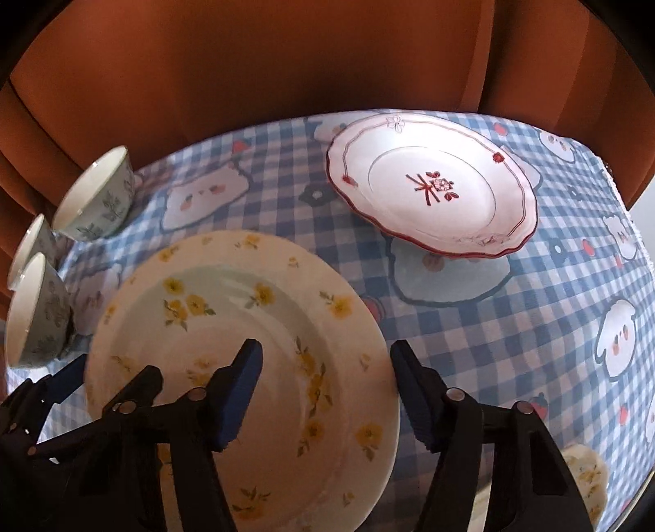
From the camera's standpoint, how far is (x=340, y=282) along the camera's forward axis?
0.411 feet

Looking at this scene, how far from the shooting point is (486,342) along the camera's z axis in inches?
5.30

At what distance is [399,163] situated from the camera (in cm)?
20.3

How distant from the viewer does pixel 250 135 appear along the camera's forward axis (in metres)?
0.25

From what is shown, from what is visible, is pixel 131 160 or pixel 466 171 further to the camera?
pixel 131 160

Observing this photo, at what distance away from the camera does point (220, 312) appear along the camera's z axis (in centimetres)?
14.7

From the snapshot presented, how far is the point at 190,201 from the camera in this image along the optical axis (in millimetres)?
219

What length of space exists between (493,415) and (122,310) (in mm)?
212

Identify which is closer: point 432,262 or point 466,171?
point 432,262

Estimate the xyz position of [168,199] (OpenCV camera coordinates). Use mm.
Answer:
(-171, -88, 226)

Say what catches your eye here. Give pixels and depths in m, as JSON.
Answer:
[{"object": "table", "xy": [511, 327], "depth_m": 0.136}]

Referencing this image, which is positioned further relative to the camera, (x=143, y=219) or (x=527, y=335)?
(x=143, y=219)

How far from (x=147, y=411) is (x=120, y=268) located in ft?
0.66

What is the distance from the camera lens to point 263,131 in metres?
0.25

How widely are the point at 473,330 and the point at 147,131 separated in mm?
413

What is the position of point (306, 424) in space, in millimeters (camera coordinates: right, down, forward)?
(-10, 73, 113)

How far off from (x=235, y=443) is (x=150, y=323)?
0.10 metres

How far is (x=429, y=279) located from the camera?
159mm
